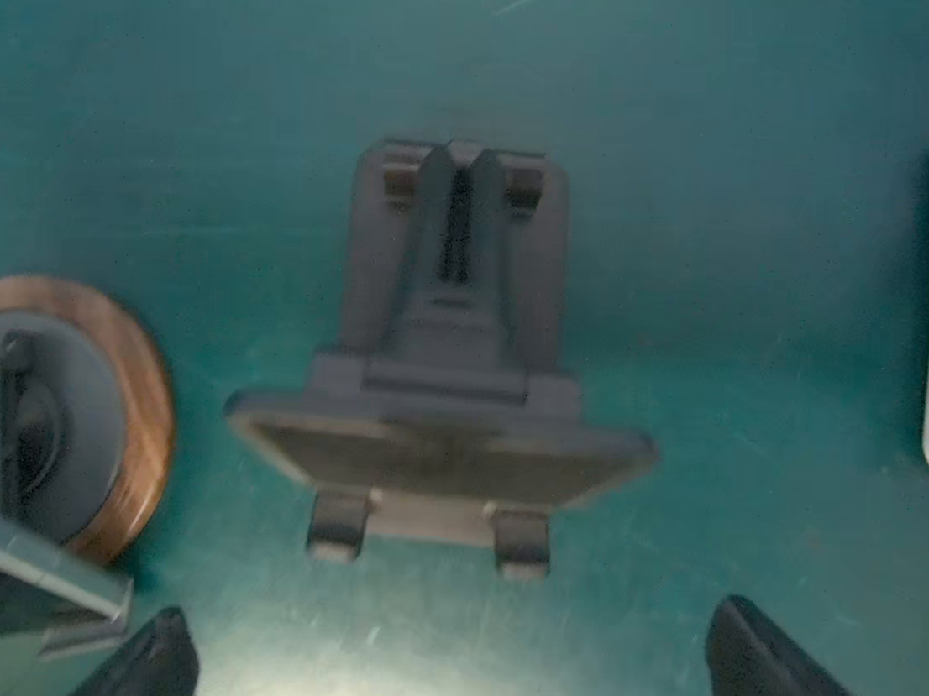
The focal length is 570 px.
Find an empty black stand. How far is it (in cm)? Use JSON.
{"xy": [442, 407], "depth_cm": 8.7}
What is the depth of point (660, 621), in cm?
18.1
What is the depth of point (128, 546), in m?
0.18
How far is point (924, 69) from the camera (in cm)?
19.8
